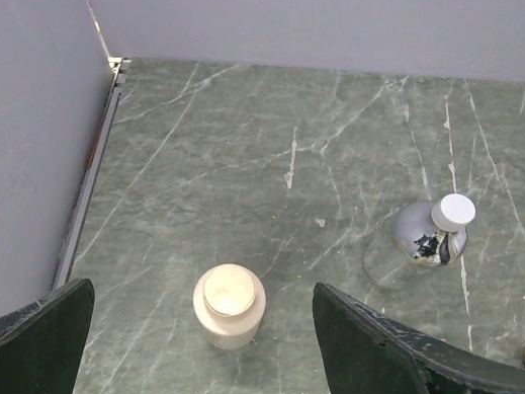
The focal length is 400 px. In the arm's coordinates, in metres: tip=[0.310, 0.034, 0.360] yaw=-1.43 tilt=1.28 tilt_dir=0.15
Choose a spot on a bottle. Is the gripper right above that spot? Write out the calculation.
Bottle: pixel (423, 237)
Where the gripper would land: (221, 372)
Offset right in the picture: about 0.200 m
Offset up in the picture: about 0.114 m
Picture right, in the arm's axes = (cos(yaw), sin(yaw)) = (cos(-1.43), sin(-1.43)) = (0.140, -0.990)
Picture up, in the arm's axes = (-sin(yaw), cos(yaw)) = (0.990, 0.140)
Move = offset right * picture right + offset up * picture up = 0.200 * (0.140, -0.990) + 0.114 * (0.990, 0.140) = (0.141, -0.182) m
Target = tip + move = (0.310, 0.034) + (0.141, -0.182) = (0.451, -0.148) m
Length of the move = sqrt(0.141^2 + (-0.182)^2) = 0.230 m
Lined up (within 0.02 m)? 0.230 >= 0.02, so no
